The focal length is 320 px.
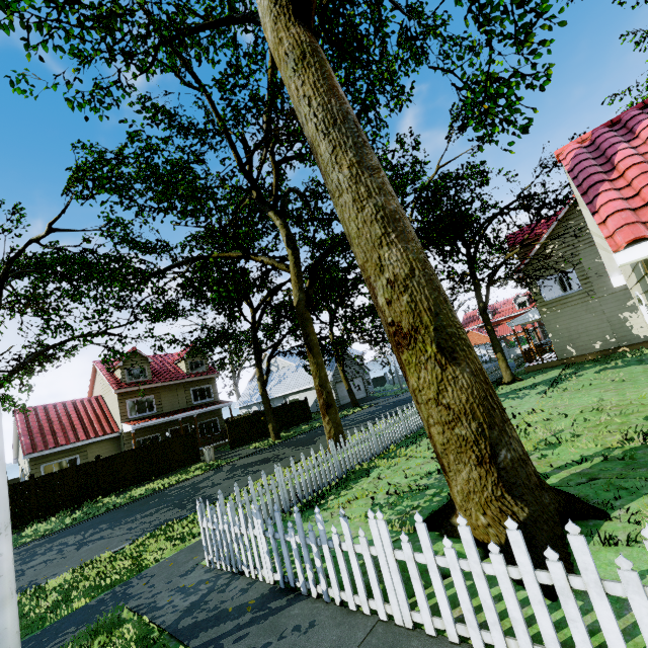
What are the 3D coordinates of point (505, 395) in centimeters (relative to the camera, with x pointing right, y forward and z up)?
(834, 1488, -328)

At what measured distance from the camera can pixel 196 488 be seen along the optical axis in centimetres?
1396

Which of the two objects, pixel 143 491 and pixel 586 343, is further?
pixel 586 343

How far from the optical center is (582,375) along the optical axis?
583 inches

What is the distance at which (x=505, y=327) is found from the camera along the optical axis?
5556 cm

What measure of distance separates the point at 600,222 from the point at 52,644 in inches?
441

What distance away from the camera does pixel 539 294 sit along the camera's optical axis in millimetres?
20906

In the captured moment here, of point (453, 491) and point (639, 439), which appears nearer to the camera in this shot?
point (453, 491)

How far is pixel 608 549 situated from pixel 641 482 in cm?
178

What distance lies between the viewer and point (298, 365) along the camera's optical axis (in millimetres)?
40812

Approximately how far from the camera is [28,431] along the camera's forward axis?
2166cm

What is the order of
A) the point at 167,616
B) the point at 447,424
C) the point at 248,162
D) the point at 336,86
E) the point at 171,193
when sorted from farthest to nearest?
the point at 248,162 > the point at 171,193 > the point at 336,86 > the point at 167,616 > the point at 447,424

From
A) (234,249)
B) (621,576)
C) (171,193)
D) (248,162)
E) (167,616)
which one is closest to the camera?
(621,576)

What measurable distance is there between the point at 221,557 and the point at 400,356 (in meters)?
4.77

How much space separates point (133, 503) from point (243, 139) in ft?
60.7

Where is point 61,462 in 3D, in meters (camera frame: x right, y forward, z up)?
(-17.45, 21.52, -9.18)

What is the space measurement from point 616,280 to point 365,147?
9572 mm

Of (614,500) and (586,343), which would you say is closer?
(614,500)

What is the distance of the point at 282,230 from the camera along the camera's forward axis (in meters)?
15.1

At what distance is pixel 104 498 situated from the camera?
16.4 m

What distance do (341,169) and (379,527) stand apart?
4.99m

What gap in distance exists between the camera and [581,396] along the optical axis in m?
10.7

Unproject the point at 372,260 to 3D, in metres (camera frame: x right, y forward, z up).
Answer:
(0.73, 4.95, 0.97)
